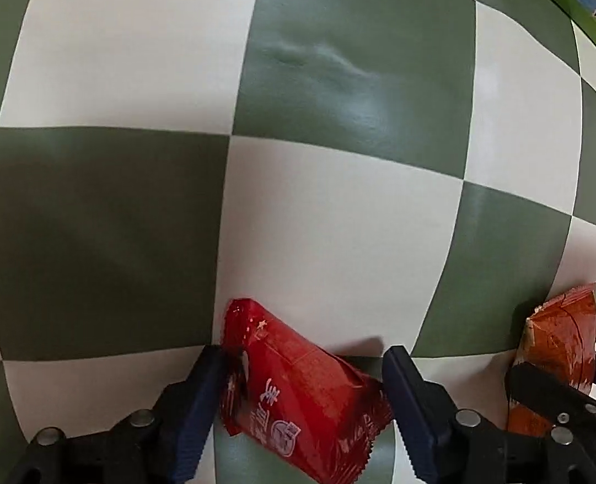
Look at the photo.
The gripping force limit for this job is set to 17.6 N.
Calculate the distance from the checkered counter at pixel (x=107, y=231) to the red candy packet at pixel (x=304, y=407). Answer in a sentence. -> The vector from the checkered counter at pixel (x=107, y=231) to the red candy packet at pixel (x=304, y=407) has a length of 7.4 cm.
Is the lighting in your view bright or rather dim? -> The lighting is rather dim, with soft shadows.
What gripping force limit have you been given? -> My gripping force limit is 17.6 N.
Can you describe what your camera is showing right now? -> Two dark gripper fingers sit on either side of a shiny red wrapped packet on a green and white checkered surface, with an orange-red packet at the right edge.
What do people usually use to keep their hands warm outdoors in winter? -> Gloves or mittens
